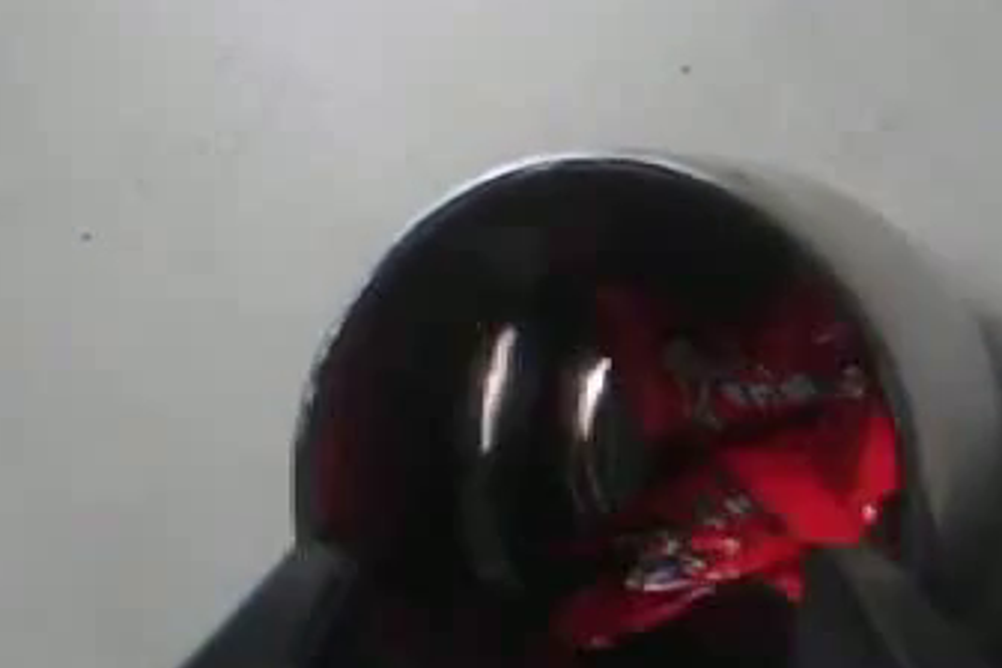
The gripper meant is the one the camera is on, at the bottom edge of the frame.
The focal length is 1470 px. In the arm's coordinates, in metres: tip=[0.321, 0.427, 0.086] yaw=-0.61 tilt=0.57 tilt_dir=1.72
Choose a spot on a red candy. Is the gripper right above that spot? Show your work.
Red candy: at (744, 466)
Going straight down, the gripper lands at: (791, 544)
Offset right in the image ≈ -0.007 m
Offset up in the image ≈ 0.008 m
Image right, in the arm's axes = (cos(yaw), sin(yaw)) = (cos(-0.61), sin(-0.61)) = (0.820, -0.573)
Image up, in the arm's axes = (-sin(yaw), cos(yaw)) = (0.573, 0.820)
Move = offset right × image right + offset up × image up = -0.007 × (0.820, -0.573) + 0.008 × (0.573, 0.820) = (-0.001, 0.011) m
Target = tip + move = (0.321, 0.427) + (-0.001, 0.011) = (0.320, 0.438) m
Distance to move = √((-0.001)² + 0.011²) = 0.011 m
Lined up (within 0.02 m)? 0.011 < 0.02, so yes
